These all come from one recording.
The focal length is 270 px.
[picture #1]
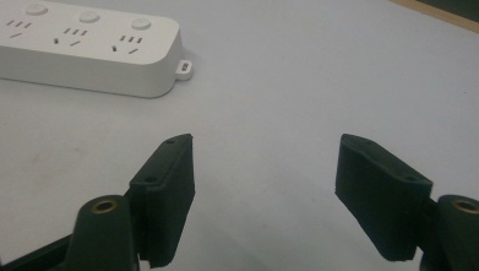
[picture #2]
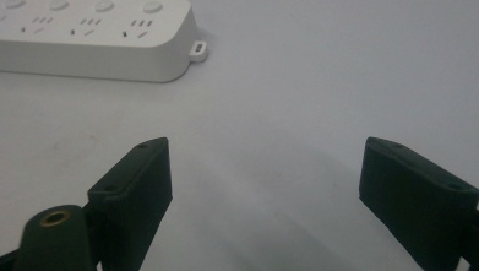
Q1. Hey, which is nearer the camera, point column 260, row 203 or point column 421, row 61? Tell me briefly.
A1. Point column 260, row 203, by the look of it.

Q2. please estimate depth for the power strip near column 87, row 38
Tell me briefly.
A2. About 0.186 m.

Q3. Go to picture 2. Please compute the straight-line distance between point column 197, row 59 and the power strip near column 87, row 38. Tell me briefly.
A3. Close to 0.079 m.

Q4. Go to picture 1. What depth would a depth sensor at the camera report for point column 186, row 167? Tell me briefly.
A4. Approximately 0.089 m.

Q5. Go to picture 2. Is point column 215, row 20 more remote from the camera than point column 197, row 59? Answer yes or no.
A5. Yes

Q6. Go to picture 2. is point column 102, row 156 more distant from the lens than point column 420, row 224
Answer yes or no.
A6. Yes

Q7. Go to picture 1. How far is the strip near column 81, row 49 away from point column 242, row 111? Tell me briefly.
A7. Somewhere around 0.122 m.

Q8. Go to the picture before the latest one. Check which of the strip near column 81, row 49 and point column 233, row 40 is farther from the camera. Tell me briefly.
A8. Point column 233, row 40 is further.

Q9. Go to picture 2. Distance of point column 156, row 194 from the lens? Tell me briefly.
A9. 0.082 m or so.

